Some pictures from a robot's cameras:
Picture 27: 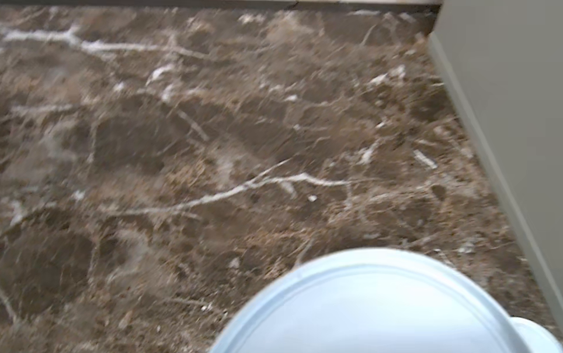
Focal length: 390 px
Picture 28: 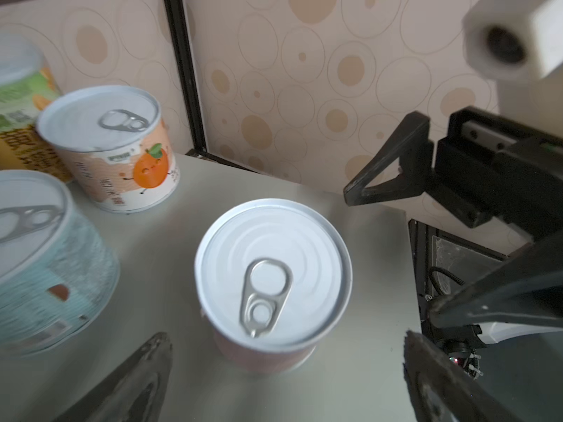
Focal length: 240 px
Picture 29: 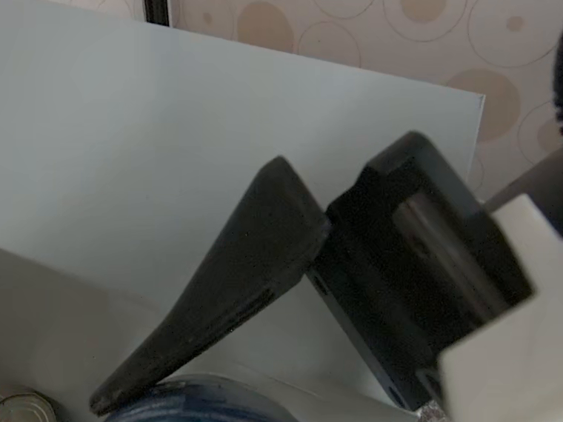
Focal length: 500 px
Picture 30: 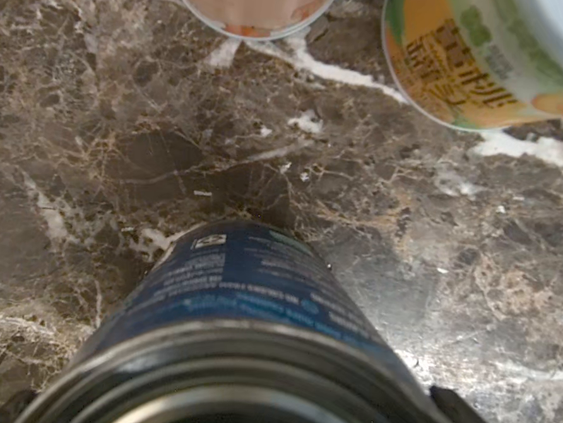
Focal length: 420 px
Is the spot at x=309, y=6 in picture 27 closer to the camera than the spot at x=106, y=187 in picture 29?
no
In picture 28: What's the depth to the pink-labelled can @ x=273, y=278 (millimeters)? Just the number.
109
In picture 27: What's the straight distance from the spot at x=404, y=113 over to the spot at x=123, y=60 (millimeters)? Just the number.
281
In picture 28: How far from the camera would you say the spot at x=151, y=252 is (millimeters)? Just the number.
178
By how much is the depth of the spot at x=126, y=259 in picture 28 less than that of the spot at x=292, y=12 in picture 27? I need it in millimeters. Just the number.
285
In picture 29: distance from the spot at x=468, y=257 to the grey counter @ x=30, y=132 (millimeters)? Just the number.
271
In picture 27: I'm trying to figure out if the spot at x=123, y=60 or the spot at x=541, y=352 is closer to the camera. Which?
spot at x=541, y=352
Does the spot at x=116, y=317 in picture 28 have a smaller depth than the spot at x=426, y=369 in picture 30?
yes
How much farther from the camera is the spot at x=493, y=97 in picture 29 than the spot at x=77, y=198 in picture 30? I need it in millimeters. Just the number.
593
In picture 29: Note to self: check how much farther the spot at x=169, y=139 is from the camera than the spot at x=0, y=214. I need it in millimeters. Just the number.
47
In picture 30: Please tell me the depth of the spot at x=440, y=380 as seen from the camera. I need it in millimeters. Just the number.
184
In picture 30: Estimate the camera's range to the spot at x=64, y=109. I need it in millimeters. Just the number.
159
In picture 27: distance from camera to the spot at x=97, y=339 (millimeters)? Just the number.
318
